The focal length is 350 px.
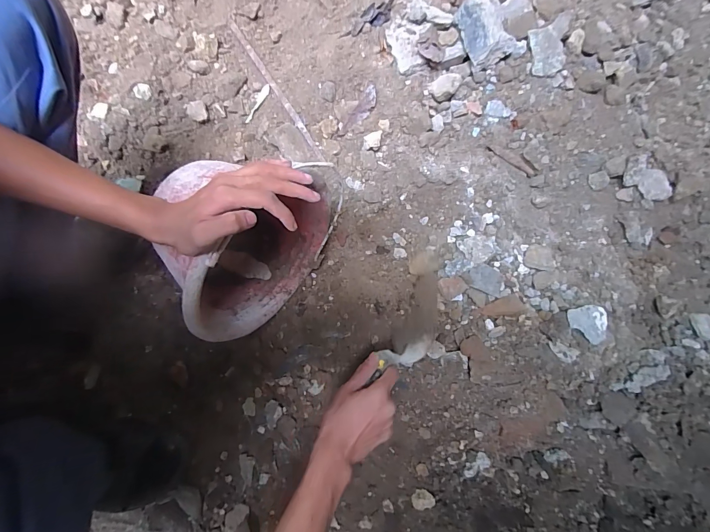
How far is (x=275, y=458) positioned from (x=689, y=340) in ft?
2.25

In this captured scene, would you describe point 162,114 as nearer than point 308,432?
No

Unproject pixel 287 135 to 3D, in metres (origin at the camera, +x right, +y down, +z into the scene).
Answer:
(-0.122, -0.236, 0.641)

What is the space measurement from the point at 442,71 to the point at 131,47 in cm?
58.1

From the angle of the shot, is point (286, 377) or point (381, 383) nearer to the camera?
point (381, 383)

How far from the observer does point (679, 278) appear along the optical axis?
59.5cm

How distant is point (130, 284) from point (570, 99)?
820mm

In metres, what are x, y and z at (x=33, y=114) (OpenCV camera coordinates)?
(-0.293, -0.139, 0.323)

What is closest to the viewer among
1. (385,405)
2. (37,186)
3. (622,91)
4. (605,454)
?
(37,186)

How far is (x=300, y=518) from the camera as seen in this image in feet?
1.13

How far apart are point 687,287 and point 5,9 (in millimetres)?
926

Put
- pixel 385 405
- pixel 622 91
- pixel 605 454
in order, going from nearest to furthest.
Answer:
pixel 385 405, pixel 605 454, pixel 622 91

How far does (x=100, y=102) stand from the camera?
651mm

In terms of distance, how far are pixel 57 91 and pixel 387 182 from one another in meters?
0.45

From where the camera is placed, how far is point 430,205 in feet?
2.04

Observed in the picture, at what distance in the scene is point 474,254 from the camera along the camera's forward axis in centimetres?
57.2

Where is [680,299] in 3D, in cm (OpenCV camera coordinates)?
(54.4, 5.6, 59.1)

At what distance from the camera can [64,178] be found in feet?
1.04

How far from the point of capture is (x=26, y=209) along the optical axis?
525 millimetres

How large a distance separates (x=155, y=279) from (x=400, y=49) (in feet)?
1.89

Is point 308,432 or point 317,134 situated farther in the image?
point 317,134

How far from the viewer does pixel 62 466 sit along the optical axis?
0.41 m

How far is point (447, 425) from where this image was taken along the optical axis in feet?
1.90
